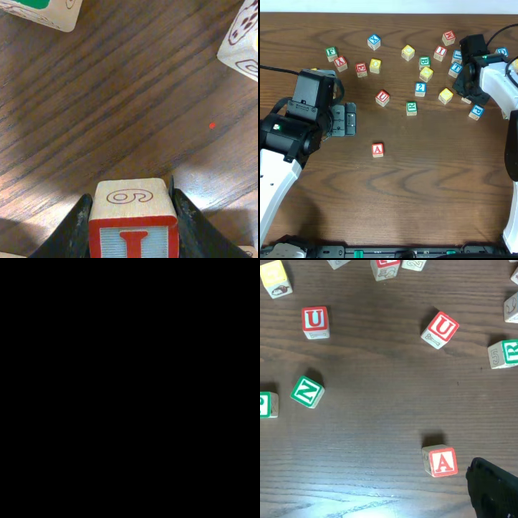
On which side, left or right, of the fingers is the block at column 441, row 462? Right.
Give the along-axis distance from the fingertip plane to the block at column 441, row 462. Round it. 13 cm.
